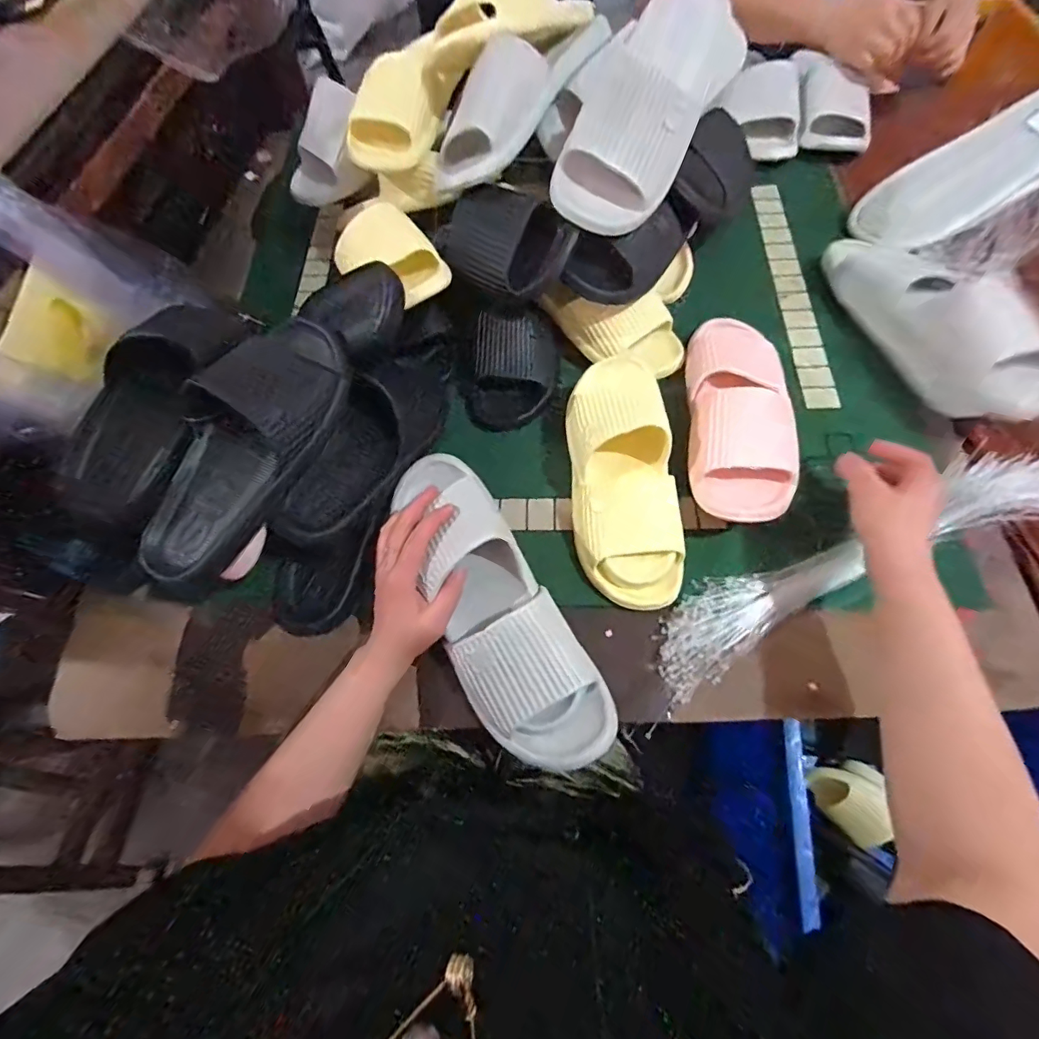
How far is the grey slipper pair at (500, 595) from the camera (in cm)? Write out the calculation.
Edges: (406, 469), (587, 767)
Physical size parallel to the image plane: about 32.3 cm
Apparent size = sqrt((587 - 406)^2 + (767 - 469)^2) = 349 px
Focal length: about 490 px
Depth = focal length * physical size / apparent size = 490 * 32.3 / 349 = 45.3 cm
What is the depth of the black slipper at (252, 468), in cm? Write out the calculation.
Edges: (322, 328), (146, 576)
Physical size parallel to the image plane: about 27.9 cm
Apparent size = sqrt((322 - 146)^2 + (576 - 328)^2) = 304 px
Depth = focal length * physical size / apparent size = 490 * 27.9 / 304 = 45.0 cm
